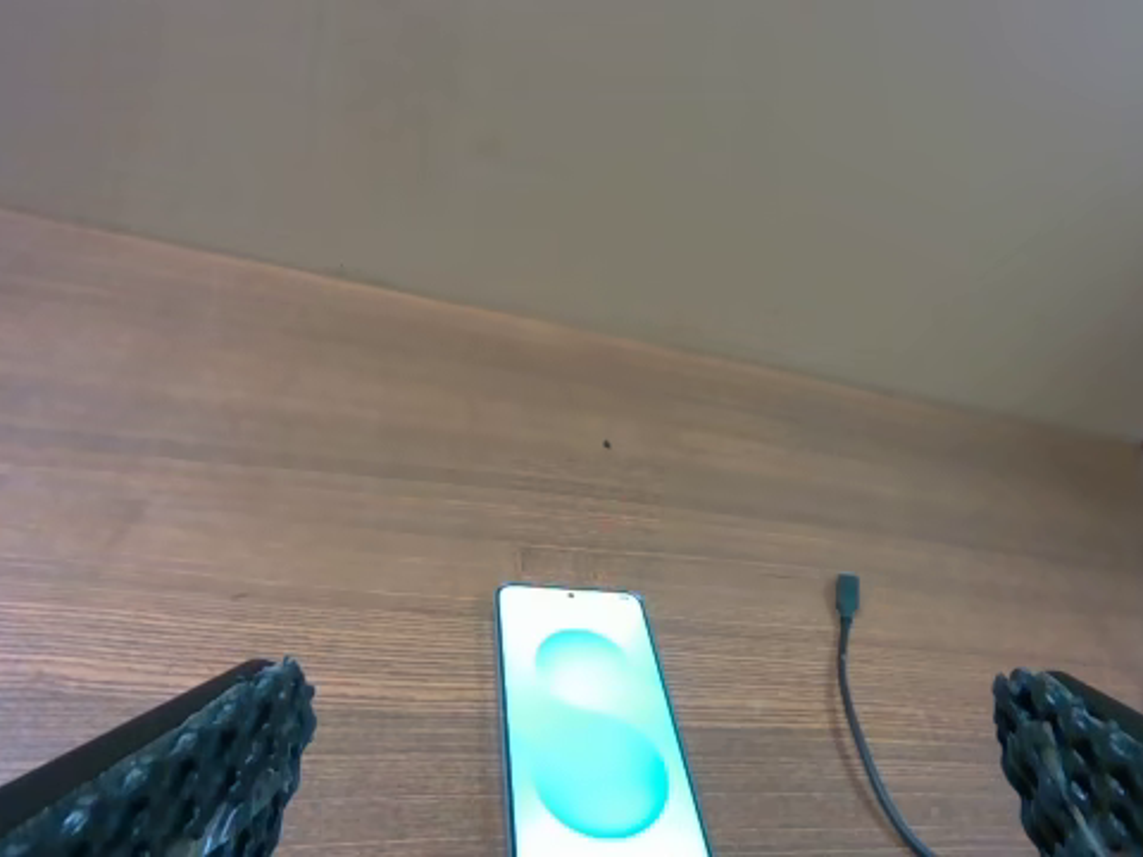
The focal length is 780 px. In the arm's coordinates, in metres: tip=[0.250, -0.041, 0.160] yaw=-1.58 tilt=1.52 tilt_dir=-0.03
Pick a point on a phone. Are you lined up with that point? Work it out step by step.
Phone: pixel (594, 729)
Going straight down, the gripper lands: below the picture
Error right in the picture ≈ 0.028 m
Error up in the picture ≈ 0.137 m
Picture right, in the arm's axes = (cos(yaw), sin(yaw)) = (cos(-1.58), sin(-1.58)) = (-0.009, -1.000)
Picture up, in the arm's axes = (-sin(yaw), cos(yaw)) = (1.000, -0.009)
Move = error right * picture right + error up * picture up = 0.028 * (-0.009, -1.000) + 0.137 * (1.000, -0.009) = (0.137, -0.029) m
Target = tip + move = (0.250, -0.041) + (0.137, -0.029) = (0.387, -0.070) m
Distance to move = sqrt(0.137^2 + (-0.029)^2) = 0.140 m
Lined up (within 0.02 m)? 0.140 >= 0.02, so no
